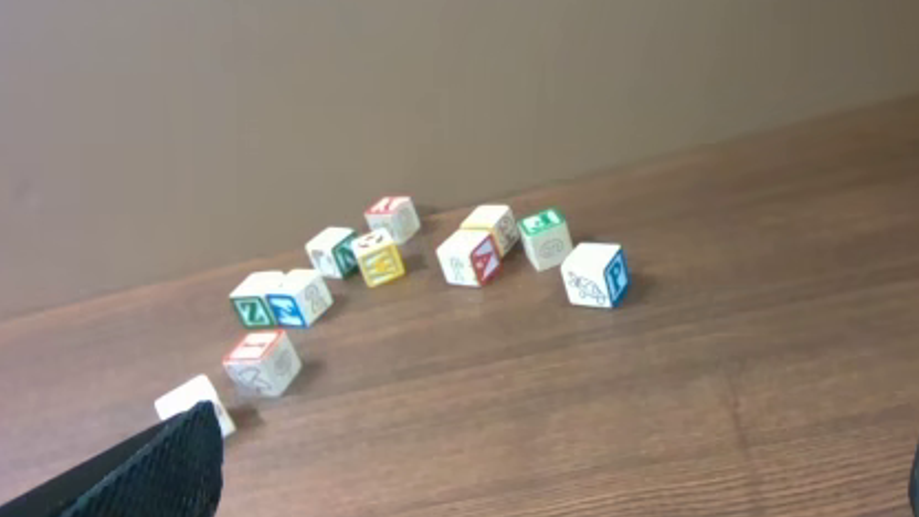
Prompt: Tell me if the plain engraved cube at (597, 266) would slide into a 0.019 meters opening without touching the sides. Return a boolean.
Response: False

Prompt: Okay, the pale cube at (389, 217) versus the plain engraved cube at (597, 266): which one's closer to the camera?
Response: plain engraved cube

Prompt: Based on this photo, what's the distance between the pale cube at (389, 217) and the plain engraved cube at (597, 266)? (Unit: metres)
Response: 0.23

